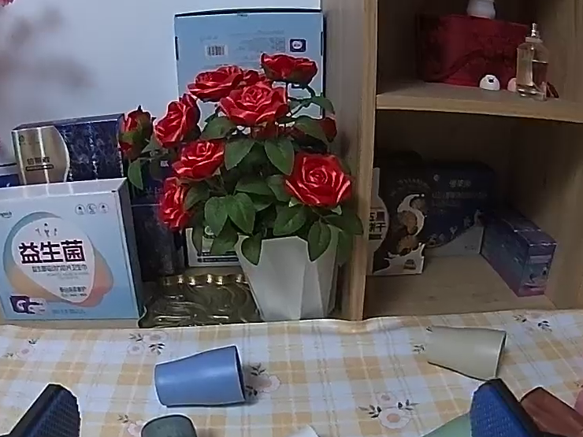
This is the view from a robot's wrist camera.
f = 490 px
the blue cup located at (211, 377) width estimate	6.3 centimetres
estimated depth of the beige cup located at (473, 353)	59.1 centimetres
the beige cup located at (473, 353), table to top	6.6 centimetres
